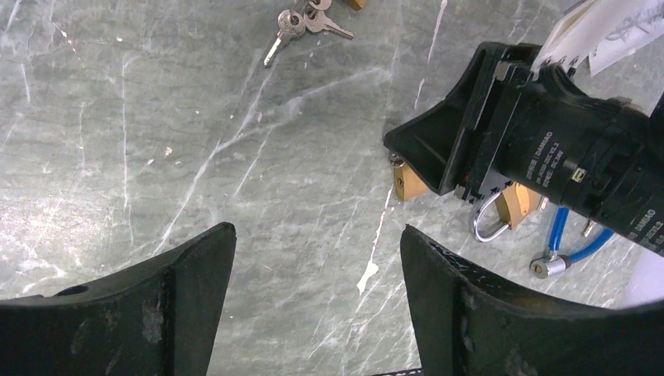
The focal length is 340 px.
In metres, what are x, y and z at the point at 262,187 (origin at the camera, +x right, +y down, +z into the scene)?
(-0.054, -0.002, 0.266)

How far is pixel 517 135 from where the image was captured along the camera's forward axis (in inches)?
7.68

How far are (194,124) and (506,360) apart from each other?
226 mm

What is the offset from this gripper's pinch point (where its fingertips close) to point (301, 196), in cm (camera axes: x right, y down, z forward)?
(-1.8, -1.2, 13.3)

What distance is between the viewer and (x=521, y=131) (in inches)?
7.60

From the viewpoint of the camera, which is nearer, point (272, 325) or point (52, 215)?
point (52, 215)

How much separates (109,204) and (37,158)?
4.6 centimetres

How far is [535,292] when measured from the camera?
0.078 m

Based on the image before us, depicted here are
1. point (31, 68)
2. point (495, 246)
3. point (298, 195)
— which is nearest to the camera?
point (31, 68)

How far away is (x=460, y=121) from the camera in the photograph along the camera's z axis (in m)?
0.231

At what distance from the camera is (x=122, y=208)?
227 millimetres

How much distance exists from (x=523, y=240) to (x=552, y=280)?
11.8cm

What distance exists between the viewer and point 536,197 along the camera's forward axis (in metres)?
0.400

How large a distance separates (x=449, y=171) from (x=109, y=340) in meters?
0.206

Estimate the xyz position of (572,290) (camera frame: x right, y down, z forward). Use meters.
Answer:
(0.386, 0.160, 0.535)

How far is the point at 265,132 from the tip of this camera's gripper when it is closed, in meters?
0.130

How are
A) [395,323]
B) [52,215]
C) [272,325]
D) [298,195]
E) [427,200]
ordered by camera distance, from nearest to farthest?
[52,215]
[298,195]
[272,325]
[427,200]
[395,323]

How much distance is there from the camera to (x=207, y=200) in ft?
0.820

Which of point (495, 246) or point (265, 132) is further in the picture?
point (495, 246)

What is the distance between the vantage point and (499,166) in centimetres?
21.0

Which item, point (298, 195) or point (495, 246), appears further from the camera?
point (495, 246)

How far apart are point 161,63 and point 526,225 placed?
17.27 inches

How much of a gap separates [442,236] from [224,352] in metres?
0.245

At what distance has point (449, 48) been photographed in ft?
1.007

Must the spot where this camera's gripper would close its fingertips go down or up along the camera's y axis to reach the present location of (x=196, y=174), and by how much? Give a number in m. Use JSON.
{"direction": "up", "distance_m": 0.029}

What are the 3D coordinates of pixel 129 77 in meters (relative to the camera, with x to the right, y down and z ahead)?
(-0.126, -0.070, 0.209)

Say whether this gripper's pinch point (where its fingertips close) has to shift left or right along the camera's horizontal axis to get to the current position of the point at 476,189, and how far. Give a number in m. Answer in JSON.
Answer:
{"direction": "right", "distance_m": 0.099}
